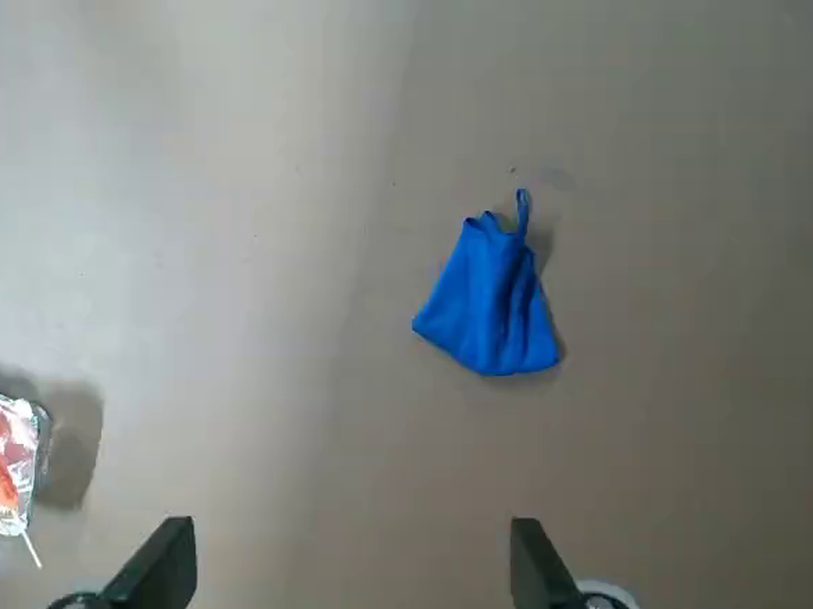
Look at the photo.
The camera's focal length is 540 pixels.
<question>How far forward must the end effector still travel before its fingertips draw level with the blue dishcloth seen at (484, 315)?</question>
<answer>40.6 cm.</answer>
